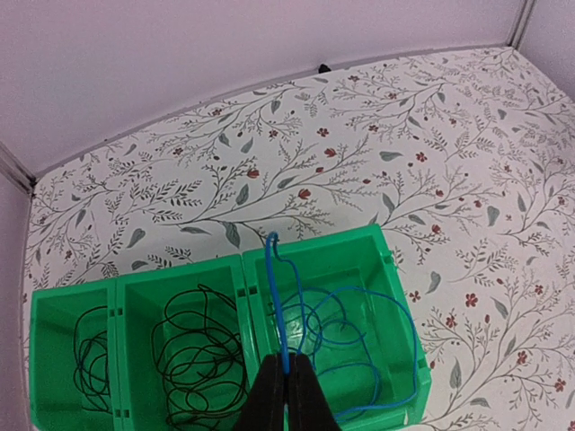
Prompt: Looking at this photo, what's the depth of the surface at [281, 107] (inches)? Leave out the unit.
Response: 17.9

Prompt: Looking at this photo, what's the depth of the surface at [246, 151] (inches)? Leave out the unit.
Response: 16.3

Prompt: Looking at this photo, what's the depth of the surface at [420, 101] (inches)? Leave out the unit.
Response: 17.5

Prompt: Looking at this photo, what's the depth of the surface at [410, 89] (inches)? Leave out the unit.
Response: 18.2

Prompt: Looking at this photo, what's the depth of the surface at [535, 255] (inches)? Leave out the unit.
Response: 11.7

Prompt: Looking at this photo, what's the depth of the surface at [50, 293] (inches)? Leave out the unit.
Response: 9.6

